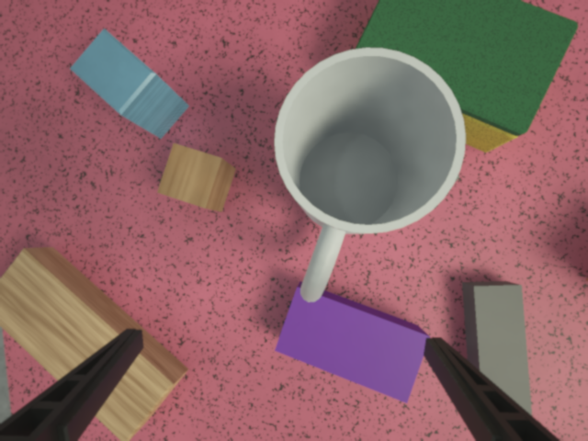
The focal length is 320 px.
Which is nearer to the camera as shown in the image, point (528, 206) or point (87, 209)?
point (528, 206)

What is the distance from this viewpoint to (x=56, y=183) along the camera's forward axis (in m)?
0.228

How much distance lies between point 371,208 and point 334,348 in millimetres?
88

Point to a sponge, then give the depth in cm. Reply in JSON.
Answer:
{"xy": [480, 56], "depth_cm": 16.7}

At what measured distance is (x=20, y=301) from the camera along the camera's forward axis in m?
0.200

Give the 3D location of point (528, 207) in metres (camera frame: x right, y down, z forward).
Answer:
(0.146, -0.008, 0.200)

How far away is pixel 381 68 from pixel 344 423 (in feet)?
0.668

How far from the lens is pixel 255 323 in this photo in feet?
0.694

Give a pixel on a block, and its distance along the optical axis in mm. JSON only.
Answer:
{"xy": [354, 343], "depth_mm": 183}

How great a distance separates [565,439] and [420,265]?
5.20 inches

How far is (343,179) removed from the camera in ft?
0.677

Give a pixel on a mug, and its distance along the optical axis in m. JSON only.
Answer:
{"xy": [367, 148], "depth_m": 0.206}

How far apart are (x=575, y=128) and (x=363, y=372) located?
198 millimetres

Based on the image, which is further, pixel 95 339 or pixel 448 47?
pixel 95 339

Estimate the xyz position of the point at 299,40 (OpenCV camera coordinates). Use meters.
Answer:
(0.004, -0.121, 0.217)

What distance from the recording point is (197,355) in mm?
214

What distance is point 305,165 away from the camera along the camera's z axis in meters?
0.209

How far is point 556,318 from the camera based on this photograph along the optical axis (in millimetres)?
196

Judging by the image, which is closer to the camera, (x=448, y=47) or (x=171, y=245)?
(x=448, y=47)

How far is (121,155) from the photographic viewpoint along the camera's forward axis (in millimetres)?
225
